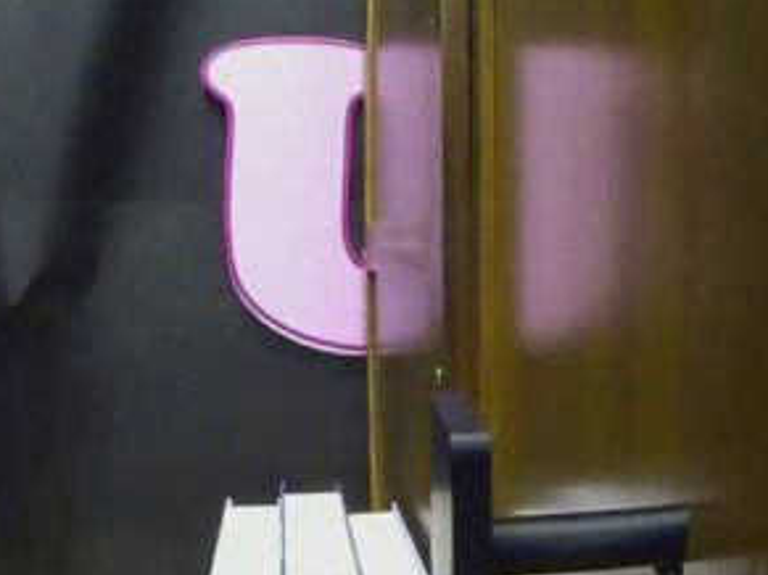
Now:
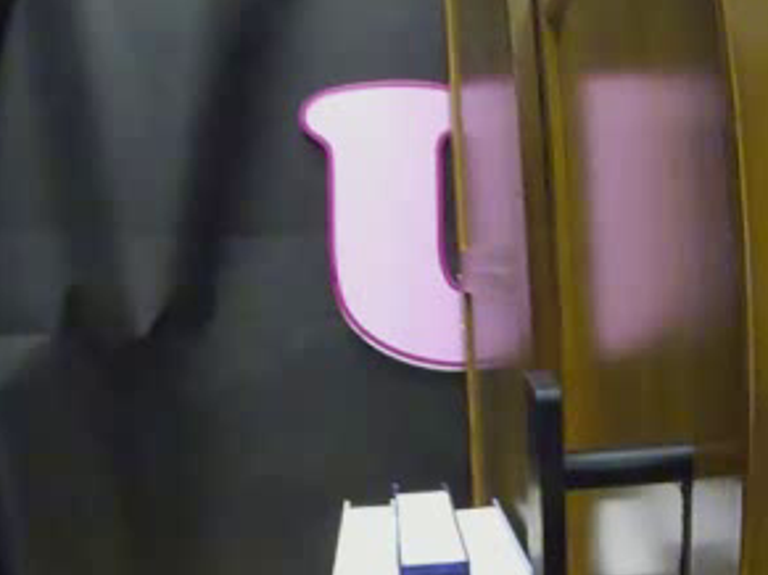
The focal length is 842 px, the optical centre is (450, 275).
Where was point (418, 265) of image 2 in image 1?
[319, 238]
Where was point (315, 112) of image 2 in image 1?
[217, 66]
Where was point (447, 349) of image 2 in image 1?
[347, 332]
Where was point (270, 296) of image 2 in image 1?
[154, 266]
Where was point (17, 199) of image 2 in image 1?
out of view
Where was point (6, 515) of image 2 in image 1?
out of view
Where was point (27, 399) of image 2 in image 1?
out of view
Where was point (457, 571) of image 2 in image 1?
out of view
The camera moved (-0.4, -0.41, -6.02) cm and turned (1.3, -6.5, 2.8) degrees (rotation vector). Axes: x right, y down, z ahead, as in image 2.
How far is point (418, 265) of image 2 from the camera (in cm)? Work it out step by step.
Match in image 1: (319, 238)
Lens distortion: small
Without the rotation = (319, 238) rotated by (-1.3, 6.5, -2.8) degrees = (414, 261)
Parallax in x = 414 - 418 = -4 px, too small to triangulate
Depth by eye ≈ 75.5 cm
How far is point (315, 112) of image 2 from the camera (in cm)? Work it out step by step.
Match in image 1: (217, 66)
Lens distortion: too large to triangulate
Depth by eye ≈ 73.1 cm
